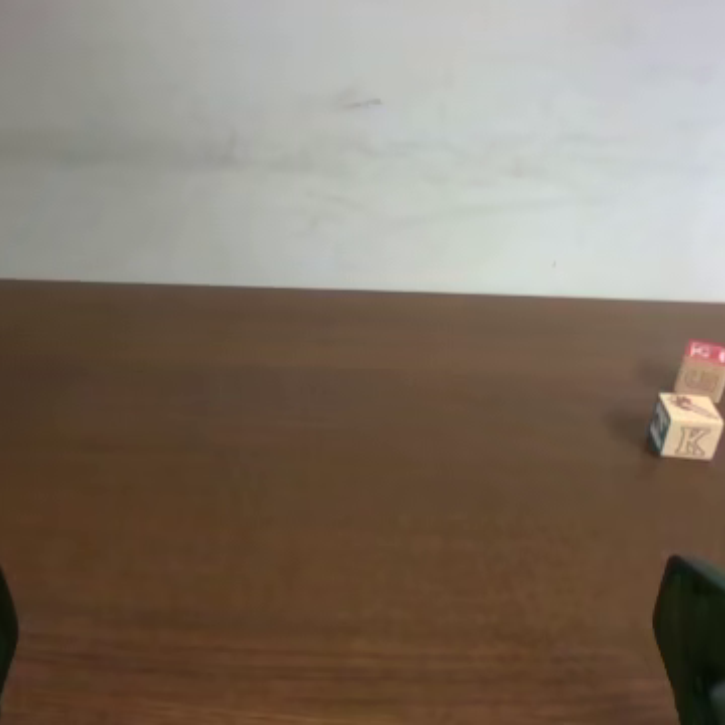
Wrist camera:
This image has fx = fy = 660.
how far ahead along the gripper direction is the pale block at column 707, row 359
It's 33.9 centimetres.
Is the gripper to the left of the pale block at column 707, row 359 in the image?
yes
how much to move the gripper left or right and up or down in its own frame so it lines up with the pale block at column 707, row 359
It's 25.7 centimetres right and 12.4 centimetres down.
